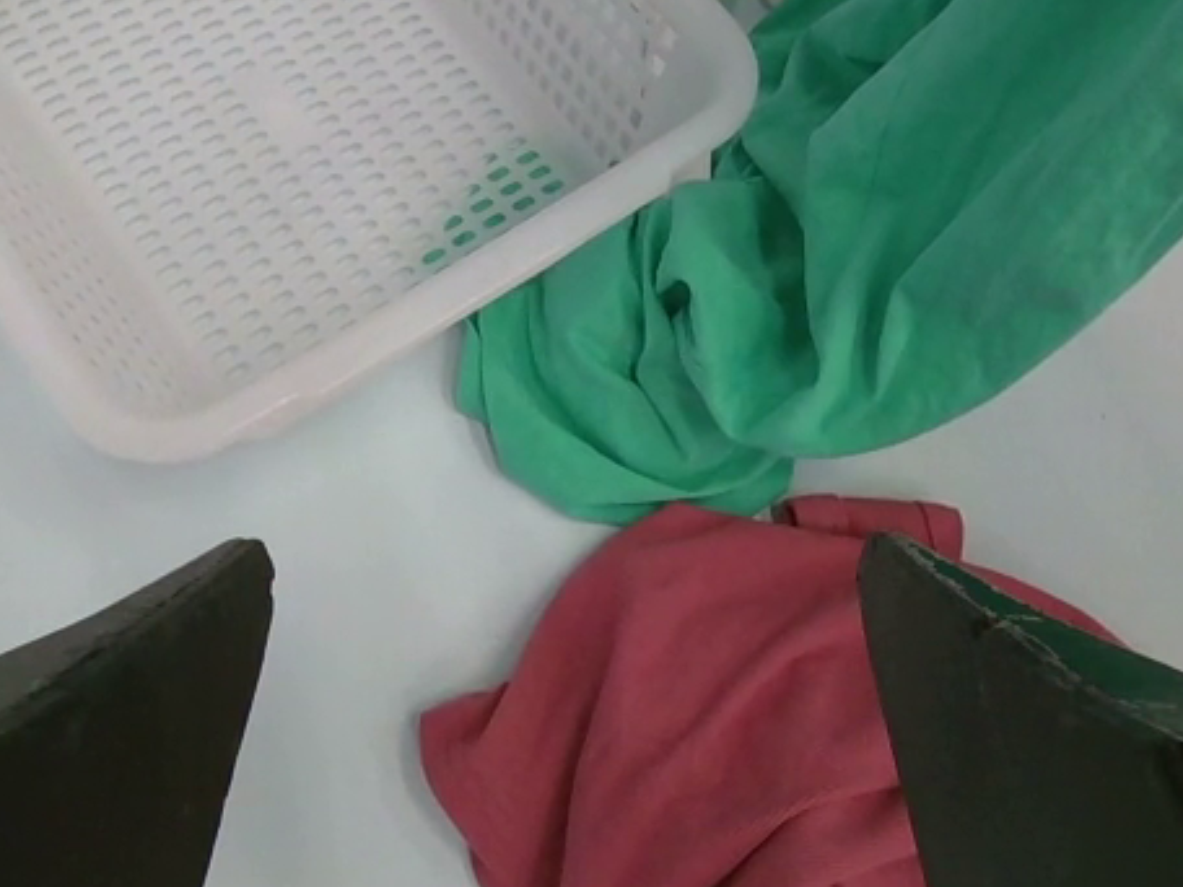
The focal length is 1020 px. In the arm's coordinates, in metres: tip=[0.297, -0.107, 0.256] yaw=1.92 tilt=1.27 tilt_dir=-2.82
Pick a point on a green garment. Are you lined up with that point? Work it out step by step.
Green garment: at (1059, 19)
Where the gripper would land, going straight down: (521, 732)
Gap right in the image ≈ 0.136 m
Gap up in the image ≈ 0.166 m
Image right, in the arm's axes = (cos(yaw), sin(yaw)) = (cos(1.92), sin(1.92)) = (-0.342, 0.940)
Image up, in the arm's axes = (-sin(yaw), cos(yaw)) = (-0.940, -0.342)
Move = gap right · image right + gap up · image up = 0.136 · (-0.342, 0.940) + 0.166 · (-0.940, -0.342) = (-0.203, 0.071) m
Target = tip + move = (0.297, -0.107) + (-0.203, 0.071) = (0.094, -0.036) m
Distance to move = √((-0.203)² + 0.071²) = 0.215 m
Lined up (within 0.02 m)? 0.215 ≥ 0.02, so no
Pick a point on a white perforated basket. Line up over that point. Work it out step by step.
White perforated basket: at (245, 94)
Where the gripper would land, going straight down: (521, 732)
Gap right in the image ≈ -0.131 m
Gap up in the image ≈ 0.284 m
Image right, in the arm's axes = (cos(yaw), sin(yaw)) = (cos(1.92), sin(1.92)) = (-0.342, 0.940)
Image up, in the arm's axes = (-sin(yaw), cos(yaw)) = (-0.940, -0.342)
Move = gap right · image right + gap up · image up = -0.131 · (-0.342, 0.940) + 0.284 · (-0.940, -0.342) = (-0.222, -0.220) m
Target = tip + move = (0.297, -0.107) + (-0.222, -0.220) = (0.075, -0.327) m
Distance to move = √((-0.222)² + (-0.220)²) = 0.313 m
Already lined up (within 0.02 m)? 0.313 ≥ 0.02, so no
